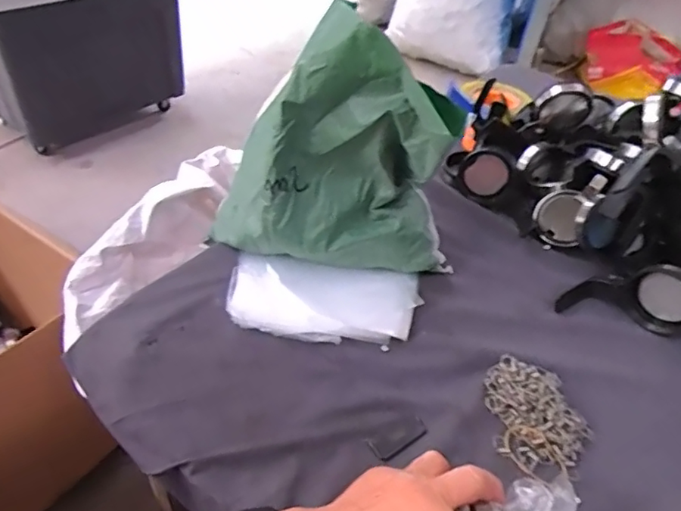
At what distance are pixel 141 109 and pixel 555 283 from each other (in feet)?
4.73

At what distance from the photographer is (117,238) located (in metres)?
0.66

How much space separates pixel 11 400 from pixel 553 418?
588 mm

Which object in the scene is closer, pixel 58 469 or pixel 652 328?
pixel 652 328

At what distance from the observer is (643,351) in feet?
1.78

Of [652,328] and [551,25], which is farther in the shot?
[551,25]

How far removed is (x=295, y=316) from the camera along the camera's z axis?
0.53 m

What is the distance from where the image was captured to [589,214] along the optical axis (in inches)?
23.93

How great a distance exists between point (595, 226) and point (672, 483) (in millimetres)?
285

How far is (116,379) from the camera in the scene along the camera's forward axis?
1.507ft

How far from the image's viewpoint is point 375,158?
0.50 metres

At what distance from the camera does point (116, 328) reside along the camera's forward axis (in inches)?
19.64

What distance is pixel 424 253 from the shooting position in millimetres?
584

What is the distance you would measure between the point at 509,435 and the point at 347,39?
0.36 metres

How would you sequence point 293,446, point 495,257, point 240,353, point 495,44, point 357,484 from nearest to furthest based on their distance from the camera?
point 357,484 < point 293,446 < point 240,353 < point 495,257 < point 495,44

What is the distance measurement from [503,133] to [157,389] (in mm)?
554

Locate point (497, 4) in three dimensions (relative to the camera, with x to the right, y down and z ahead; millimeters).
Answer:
(599, -963, 2045)

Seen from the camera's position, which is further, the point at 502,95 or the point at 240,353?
the point at 502,95

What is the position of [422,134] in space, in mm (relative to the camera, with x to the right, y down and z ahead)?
(70, -105, 459)

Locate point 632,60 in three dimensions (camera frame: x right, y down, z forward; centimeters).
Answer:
(107.7, -72.1, 201.0)

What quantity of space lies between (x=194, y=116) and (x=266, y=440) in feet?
4.97

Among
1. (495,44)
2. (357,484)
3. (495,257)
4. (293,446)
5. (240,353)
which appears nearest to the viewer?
(357,484)

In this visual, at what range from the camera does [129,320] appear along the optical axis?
1.668ft
